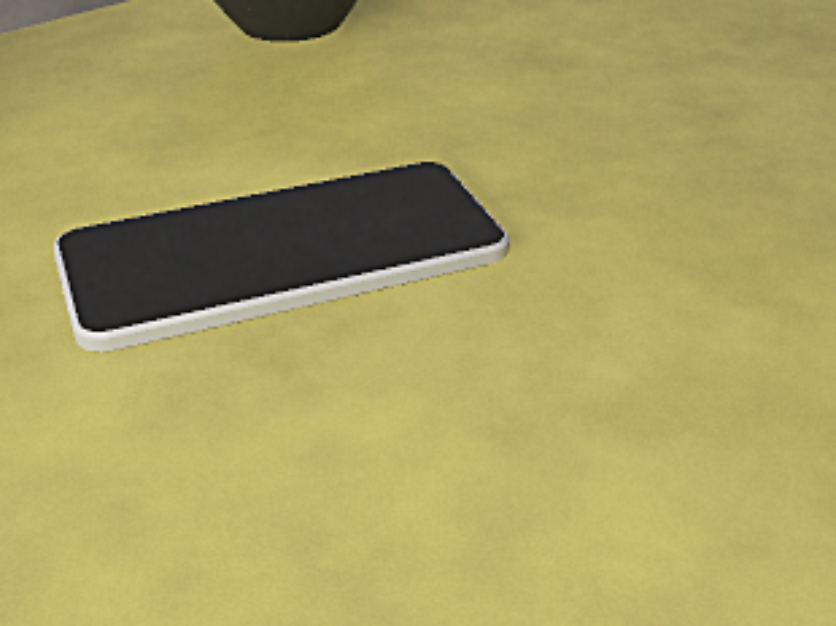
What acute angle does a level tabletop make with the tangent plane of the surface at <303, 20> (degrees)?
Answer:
56°
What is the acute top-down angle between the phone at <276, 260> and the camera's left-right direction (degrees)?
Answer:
21°
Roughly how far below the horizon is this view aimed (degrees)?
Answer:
34°
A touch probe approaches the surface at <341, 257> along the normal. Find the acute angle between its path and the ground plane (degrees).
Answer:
90°
